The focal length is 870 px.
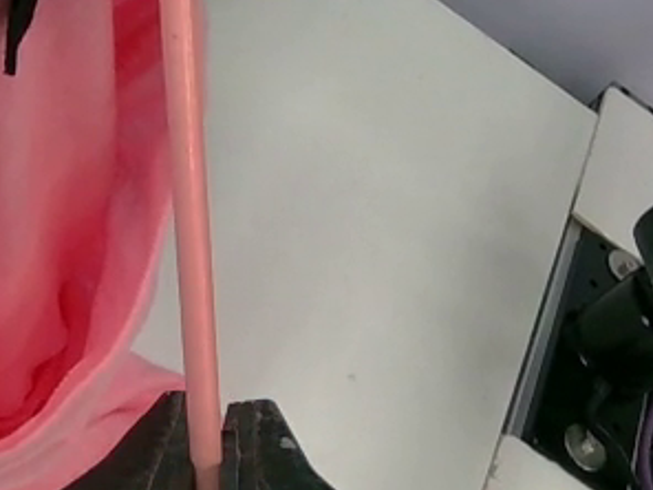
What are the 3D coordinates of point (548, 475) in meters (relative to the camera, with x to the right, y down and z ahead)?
(0.127, 0.132, 0.497)

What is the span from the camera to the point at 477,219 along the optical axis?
0.598 metres

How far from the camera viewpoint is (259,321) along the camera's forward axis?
46.3 centimetres

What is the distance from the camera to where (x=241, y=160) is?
52.5cm

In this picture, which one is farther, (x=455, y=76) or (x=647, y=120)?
(x=647, y=120)

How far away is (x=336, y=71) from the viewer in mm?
615

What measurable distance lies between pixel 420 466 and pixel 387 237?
15.1 cm

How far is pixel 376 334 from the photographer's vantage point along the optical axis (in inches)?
19.58

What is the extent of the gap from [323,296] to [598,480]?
194 millimetres

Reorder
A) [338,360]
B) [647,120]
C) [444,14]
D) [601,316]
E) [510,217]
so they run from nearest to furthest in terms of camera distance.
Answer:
[338,360] < [601,316] < [510,217] < [444,14] < [647,120]

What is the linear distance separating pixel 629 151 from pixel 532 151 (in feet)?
0.348

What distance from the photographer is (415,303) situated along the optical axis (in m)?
0.527

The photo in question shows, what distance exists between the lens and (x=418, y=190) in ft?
1.921

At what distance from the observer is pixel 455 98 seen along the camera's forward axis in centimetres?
66.4

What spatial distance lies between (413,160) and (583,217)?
0.464 ft

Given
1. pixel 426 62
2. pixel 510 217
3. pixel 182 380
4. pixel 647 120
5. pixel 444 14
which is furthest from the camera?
pixel 647 120

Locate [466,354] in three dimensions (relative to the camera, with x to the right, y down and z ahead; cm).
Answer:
(8.3, 6.6, 52.3)

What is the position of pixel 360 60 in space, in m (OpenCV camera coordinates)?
(0.023, -0.131, 0.634)

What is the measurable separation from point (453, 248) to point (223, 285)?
0.566 ft

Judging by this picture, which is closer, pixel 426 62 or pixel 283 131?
pixel 283 131

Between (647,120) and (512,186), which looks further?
(647,120)

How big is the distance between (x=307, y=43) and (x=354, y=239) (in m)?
0.165

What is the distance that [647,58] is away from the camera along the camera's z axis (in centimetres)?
75.5
